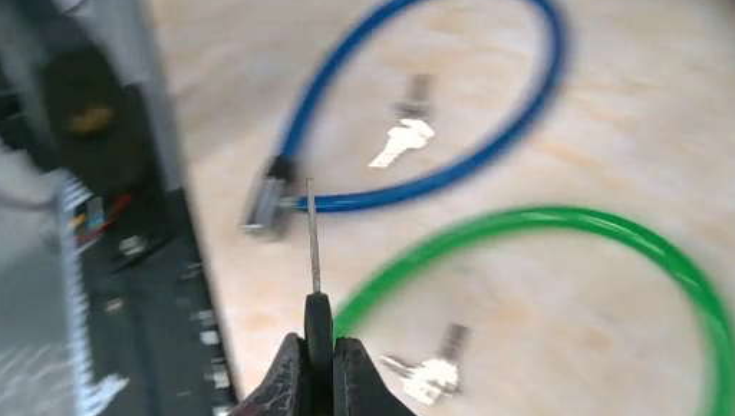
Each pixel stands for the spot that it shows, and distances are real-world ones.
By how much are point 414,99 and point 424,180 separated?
73 millimetres

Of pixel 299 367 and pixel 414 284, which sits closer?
pixel 299 367

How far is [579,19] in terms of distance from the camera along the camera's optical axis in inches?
16.30

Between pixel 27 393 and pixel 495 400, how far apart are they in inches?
14.80

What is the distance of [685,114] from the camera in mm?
353

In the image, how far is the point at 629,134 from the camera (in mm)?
362

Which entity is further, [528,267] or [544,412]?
[528,267]

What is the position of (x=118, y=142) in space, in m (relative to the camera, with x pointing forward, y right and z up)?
(0.208, -0.084, 0.022)

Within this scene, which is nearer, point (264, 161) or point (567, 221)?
point (567, 221)

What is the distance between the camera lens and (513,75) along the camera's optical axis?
1.369 ft

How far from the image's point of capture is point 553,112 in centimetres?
39.1

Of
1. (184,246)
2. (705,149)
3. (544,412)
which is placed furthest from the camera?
(184,246)

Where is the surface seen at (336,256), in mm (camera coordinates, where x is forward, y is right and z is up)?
(413, -21, -33)

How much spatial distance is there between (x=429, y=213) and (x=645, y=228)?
12.6cm

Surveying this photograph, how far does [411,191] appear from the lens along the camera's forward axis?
1.312ft

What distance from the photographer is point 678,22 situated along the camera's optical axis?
0.382 metres

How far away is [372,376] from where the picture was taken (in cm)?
11.2

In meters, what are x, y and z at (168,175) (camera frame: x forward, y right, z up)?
(0.530, -0.170, 0.027)

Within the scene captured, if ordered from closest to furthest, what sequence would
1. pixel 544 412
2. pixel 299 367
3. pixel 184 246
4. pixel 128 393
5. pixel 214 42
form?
pixel 299 367
pixel 544 412
pixel 128 393
pixel 184 246
pixel 214 42

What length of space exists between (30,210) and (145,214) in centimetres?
16.6

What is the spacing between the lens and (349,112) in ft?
1.535

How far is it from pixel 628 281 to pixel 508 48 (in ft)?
0.604

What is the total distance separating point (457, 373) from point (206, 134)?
0.311m
